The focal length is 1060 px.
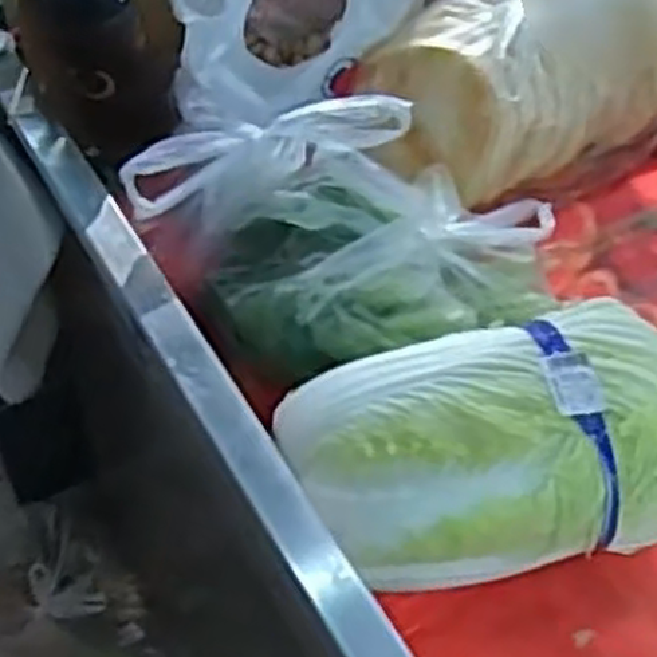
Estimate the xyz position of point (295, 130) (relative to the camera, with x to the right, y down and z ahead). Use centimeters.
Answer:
(-2.1, -12.7, 67.4)

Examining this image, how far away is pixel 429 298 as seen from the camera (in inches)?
26.78

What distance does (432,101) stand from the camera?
805 mm

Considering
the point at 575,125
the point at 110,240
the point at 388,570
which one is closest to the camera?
the point at 388,570

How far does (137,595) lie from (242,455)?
633 millimetres

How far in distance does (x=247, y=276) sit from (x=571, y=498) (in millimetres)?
243

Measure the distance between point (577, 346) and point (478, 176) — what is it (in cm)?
20.8

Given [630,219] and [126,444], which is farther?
[126,444]

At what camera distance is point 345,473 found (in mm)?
580

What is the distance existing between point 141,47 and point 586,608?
48.8cm

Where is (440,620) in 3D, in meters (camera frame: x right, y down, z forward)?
(0.063, 0.167, 0.636)

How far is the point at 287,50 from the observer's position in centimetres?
92.5

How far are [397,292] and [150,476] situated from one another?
0.56 metres

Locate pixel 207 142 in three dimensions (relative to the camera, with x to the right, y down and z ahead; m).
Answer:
(-0.076, -0.117, 0.660)

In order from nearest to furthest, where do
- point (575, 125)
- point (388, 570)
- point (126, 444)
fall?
point (388, 570), point (575, 125), point (126, 444)

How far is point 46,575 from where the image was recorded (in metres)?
1.11

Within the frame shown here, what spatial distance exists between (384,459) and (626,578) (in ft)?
0.65

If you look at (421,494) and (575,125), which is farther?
(575,125)

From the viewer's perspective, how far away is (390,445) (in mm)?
575

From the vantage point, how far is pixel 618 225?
2.746ft

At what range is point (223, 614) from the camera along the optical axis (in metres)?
1.15

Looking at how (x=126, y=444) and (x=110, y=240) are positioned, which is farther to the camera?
(x=126, y=444)

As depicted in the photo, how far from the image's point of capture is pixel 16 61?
75.8 cm
